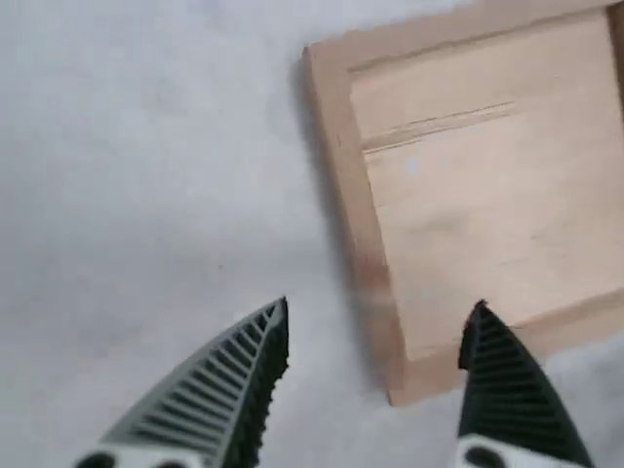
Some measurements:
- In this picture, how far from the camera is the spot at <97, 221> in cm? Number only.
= 15.5
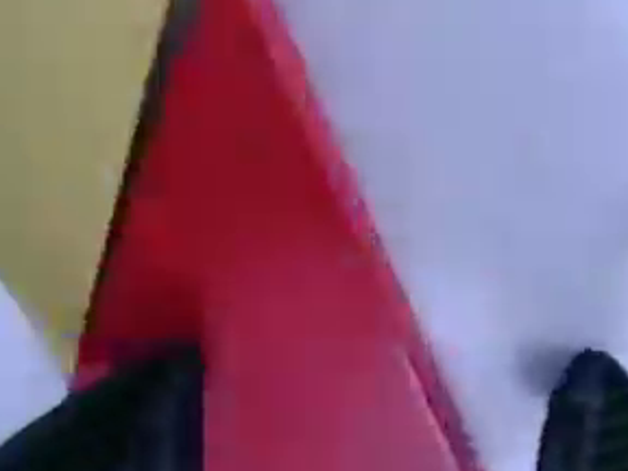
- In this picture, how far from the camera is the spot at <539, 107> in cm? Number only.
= 12.0
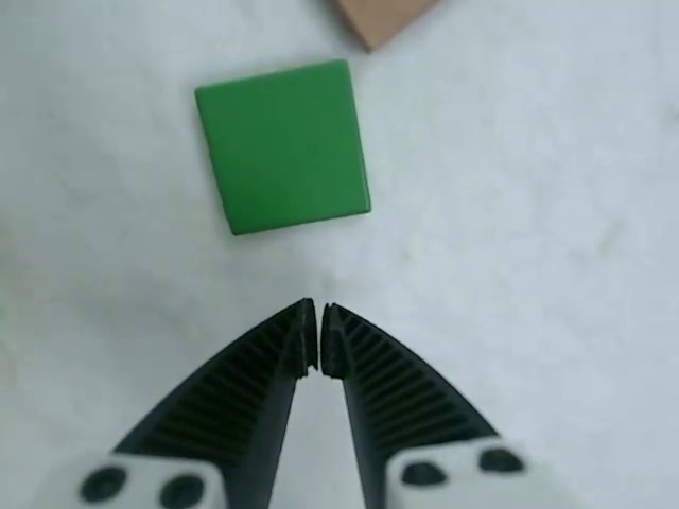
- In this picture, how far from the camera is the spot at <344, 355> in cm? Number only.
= 10.9
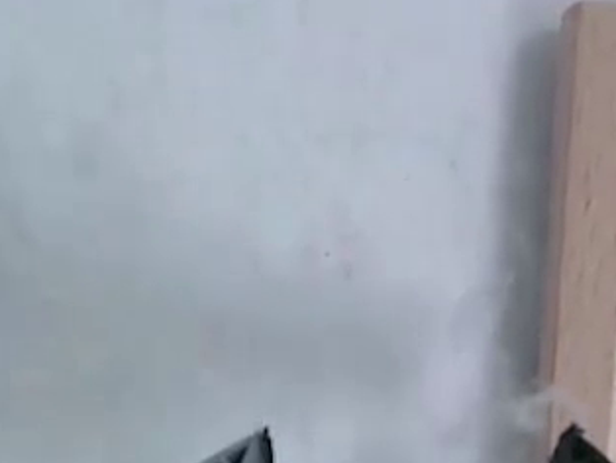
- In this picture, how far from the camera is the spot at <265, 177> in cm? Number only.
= 14.5
